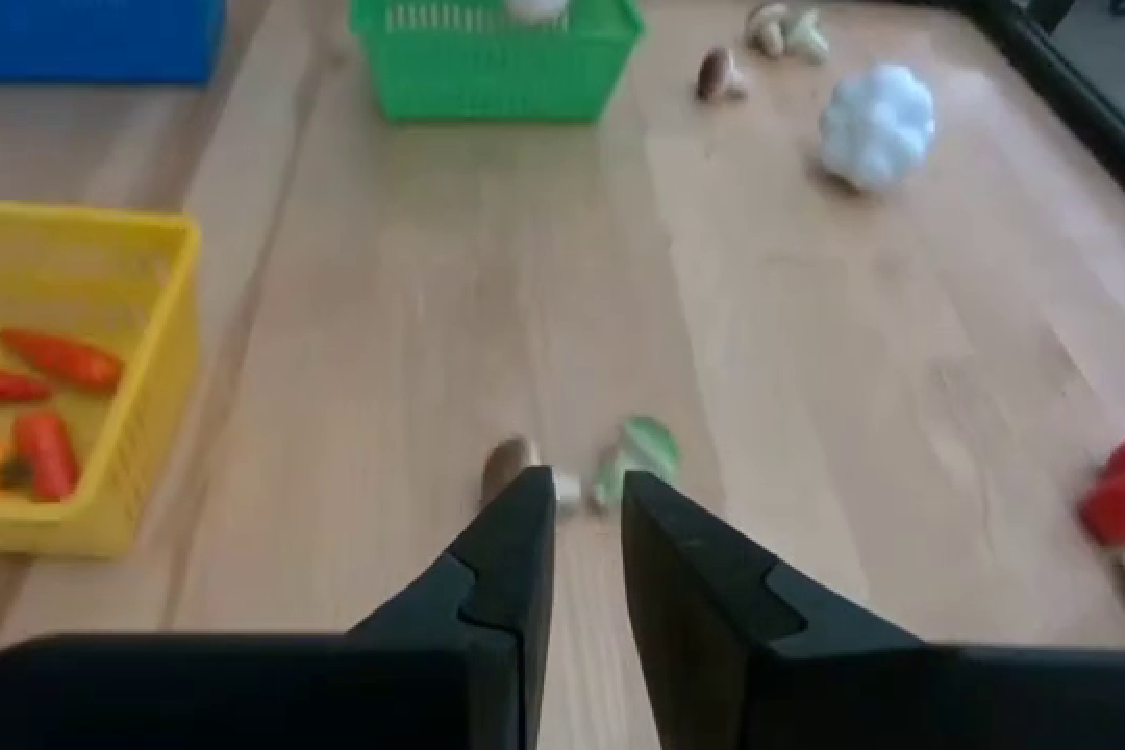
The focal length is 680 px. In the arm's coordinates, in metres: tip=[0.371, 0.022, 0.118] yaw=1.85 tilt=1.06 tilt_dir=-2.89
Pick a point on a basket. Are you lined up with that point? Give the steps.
Basket: pixel (465, 63)
Going straight down, the gripper lands at: (544, 701)
Error right in the image ≈ -0.041 m
Error up in the image ≈ 0.289 m
Image right, in the arm's axes = (cos(yaw), sin(yaw)) = (cos(1.85), sin(1.85)) = (-0.276, 0.961)
Image up, in the arm's axes = (-sin(yaw), cos(yaw)) = (-0.961, -0.276)
Move = error right × image right + error up × image up = -0.041 × (-0.276, 0.961) + 0.289 × (-0.961, -0.276) = (-0.266, -0.119) m
New position = tip + move = (0.371, 0.022) + (-0.266, -0.119) = (0.105, -0.097) m
Distance to move = √((-0.266)² + (-0.119)²) = 0.291 m
Lined up (within 0.02 m)? 0.291 ≥ 0.02, so no
